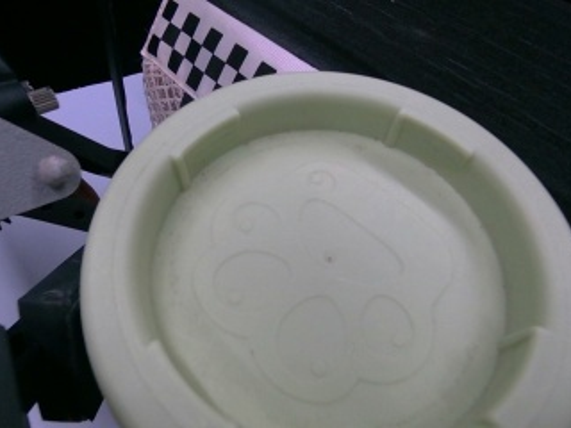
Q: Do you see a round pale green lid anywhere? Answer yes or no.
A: Yes.
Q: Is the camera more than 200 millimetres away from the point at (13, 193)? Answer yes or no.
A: No.
